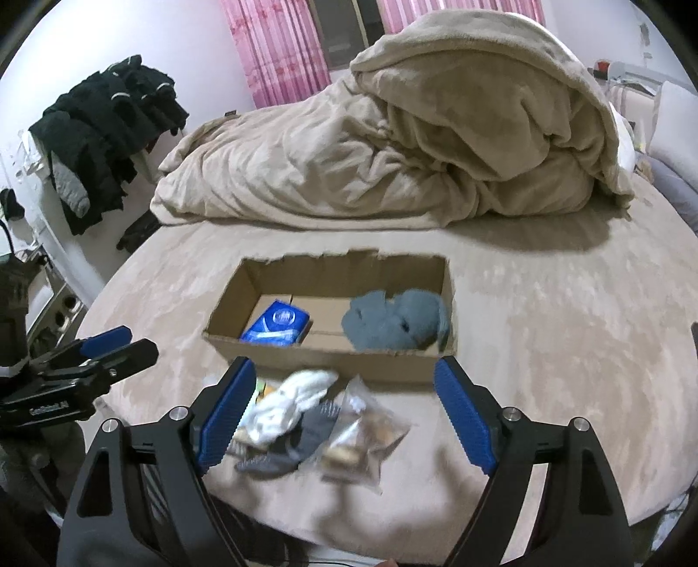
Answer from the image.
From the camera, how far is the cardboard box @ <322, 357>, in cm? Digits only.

23.2

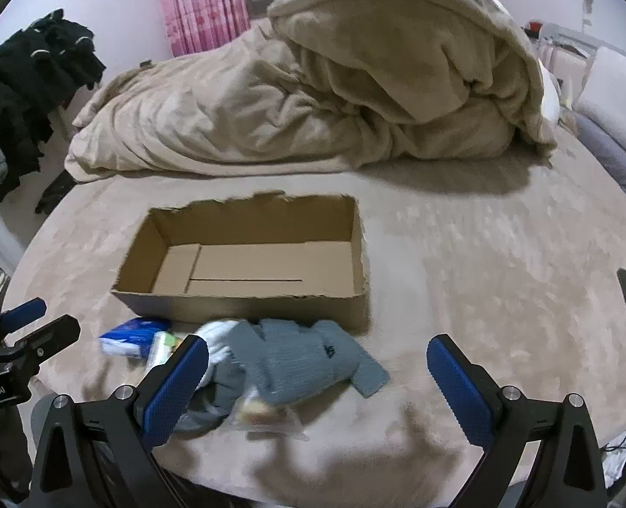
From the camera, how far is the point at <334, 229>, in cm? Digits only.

30.6

